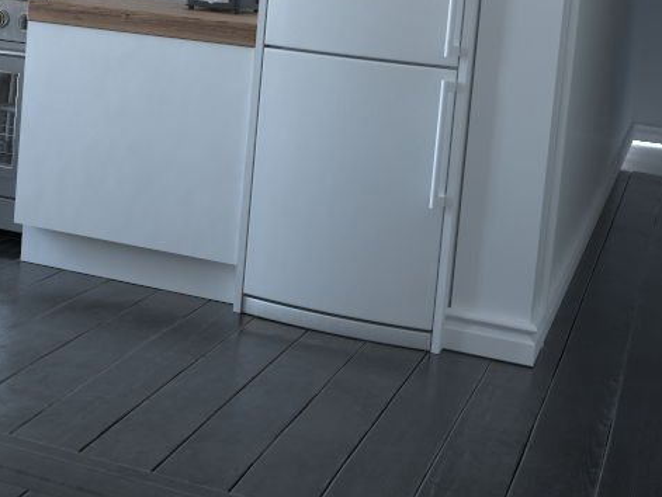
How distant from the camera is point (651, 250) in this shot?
17.1ft

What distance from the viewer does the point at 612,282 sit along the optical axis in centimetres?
465

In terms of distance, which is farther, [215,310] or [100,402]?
[215,310]

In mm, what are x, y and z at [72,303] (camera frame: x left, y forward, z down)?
(768, 3711, 167)

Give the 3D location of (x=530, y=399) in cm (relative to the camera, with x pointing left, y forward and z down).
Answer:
(-51, 341, 38)

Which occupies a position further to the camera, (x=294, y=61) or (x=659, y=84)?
(x=659, y=84)

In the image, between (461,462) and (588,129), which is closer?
(461,462)

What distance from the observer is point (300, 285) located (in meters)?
3.72

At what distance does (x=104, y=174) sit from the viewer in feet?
12.7

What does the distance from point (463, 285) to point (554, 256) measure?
0.56 meters

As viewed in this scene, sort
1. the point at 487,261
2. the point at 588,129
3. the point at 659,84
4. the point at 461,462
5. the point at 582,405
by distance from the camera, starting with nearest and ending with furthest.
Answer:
the point at 461,462 < the point at 582,405 < the point at 487,261 < the point at 588,129 < the point at 659,84

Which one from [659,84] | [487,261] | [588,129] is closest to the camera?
[487,261]

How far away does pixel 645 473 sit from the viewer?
3034mm

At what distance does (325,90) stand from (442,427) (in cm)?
101

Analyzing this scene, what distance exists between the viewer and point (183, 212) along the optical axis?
381 centimetres

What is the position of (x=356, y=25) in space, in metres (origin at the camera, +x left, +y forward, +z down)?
(-0.08, 3.50, -0.63)

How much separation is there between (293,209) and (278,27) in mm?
539

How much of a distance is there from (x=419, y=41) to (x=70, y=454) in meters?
1.49

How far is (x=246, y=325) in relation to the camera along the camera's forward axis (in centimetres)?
372

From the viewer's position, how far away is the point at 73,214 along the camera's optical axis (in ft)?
12.9

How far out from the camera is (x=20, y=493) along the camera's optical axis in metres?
2.54

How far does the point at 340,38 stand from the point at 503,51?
1.50 ft

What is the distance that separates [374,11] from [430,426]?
3.73 feet
